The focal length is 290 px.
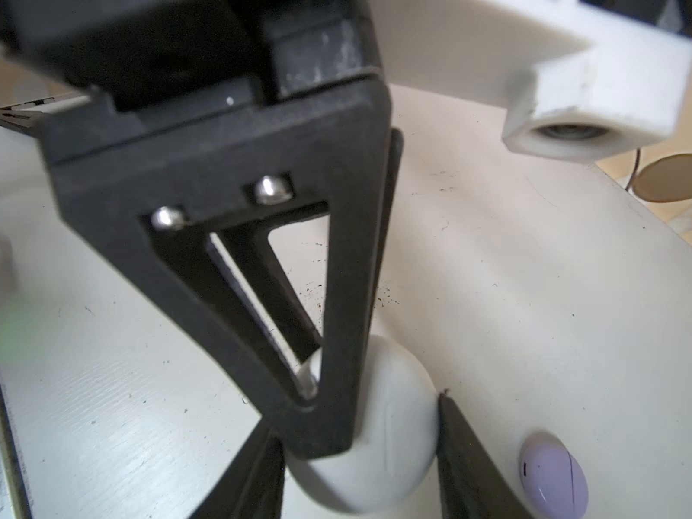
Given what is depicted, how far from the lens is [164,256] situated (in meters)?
0.06

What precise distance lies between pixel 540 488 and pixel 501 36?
0.29 m

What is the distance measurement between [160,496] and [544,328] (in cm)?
35.6

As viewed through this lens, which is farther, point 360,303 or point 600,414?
point 600,414

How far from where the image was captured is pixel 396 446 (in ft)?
0.28

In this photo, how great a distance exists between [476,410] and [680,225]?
458mm

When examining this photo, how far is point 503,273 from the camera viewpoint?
324 mm

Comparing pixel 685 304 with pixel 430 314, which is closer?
pixel 430 314

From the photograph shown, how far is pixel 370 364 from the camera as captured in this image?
0.290 ft

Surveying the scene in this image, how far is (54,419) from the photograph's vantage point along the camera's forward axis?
0.22 metres

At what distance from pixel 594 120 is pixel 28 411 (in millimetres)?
342

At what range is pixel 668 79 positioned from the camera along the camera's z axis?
6.1cm

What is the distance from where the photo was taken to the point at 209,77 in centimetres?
5.2

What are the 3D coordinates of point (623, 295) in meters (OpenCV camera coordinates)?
(0.335, 0.041, 0.336)

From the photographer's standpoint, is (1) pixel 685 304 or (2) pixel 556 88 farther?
(1) pixel 685 304

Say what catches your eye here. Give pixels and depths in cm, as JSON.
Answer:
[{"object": "lavender charging case", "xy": [553, 476], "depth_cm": 22.3}]

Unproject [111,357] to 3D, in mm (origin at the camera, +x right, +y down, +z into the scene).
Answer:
(-181, 70, 237)

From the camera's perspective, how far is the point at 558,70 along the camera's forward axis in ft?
0.22
